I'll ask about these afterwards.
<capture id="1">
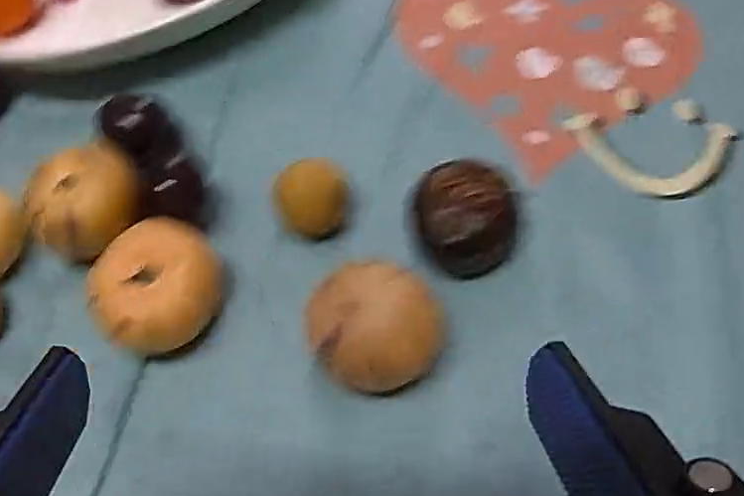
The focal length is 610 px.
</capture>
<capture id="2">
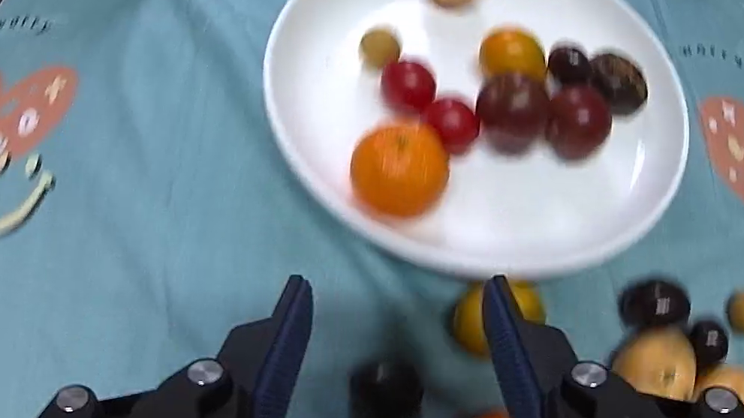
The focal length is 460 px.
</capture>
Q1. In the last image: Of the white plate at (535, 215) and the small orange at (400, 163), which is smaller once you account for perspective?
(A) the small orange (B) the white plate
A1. (A) the small orange

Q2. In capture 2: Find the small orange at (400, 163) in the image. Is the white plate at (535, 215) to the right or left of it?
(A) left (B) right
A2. (B) right

